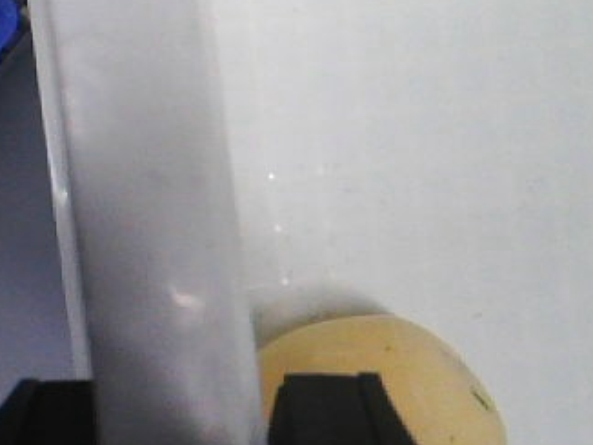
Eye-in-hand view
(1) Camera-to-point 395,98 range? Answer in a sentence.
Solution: Point 395,98 appears at a camera distance of 32.7 centimetres.
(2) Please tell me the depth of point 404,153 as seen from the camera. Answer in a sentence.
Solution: The distance between the camera and point 404,153 comes out to 32.7 centimetres.
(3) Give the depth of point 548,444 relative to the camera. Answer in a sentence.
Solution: The z-distance from the camera to point 548,444 is 34.2 centimetres.
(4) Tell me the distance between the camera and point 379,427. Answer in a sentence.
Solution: The estimated depth of point 379,427 from the camera is 9.5 centimetres.
